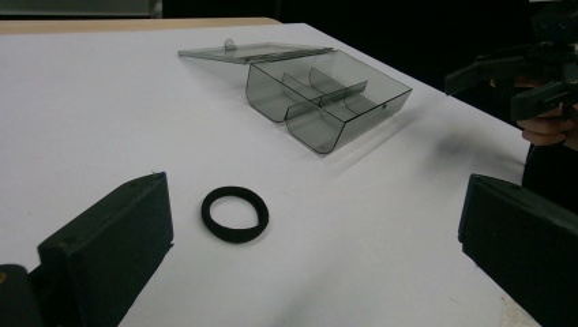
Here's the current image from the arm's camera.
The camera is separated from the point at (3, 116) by 22.6 centimeters.
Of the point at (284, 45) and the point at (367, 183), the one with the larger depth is the point at (284, 45).
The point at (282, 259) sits 19.8 centimeters from the camera.
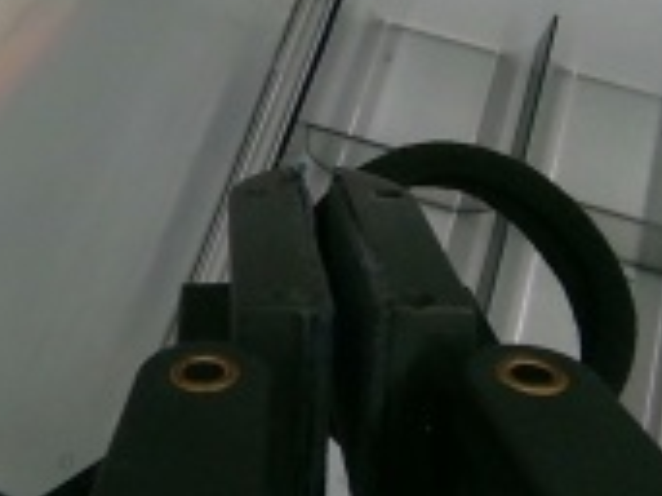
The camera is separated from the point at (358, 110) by 26.7 centimeters.
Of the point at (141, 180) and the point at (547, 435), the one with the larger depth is the point at (141, 180).
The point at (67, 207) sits 24.9 centimeters from the camera.
